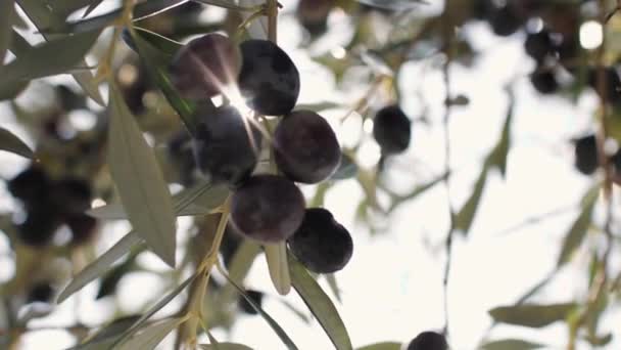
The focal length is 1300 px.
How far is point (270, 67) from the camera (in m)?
0.33
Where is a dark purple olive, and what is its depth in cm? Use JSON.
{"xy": [225, 144], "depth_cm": 31.9}
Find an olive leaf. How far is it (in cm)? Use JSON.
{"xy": [139, 181], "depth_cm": 32.3}
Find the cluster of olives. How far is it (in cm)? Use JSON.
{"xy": [245, 140], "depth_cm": 32.2}
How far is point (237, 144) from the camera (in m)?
0.32
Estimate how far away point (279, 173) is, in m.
0.34
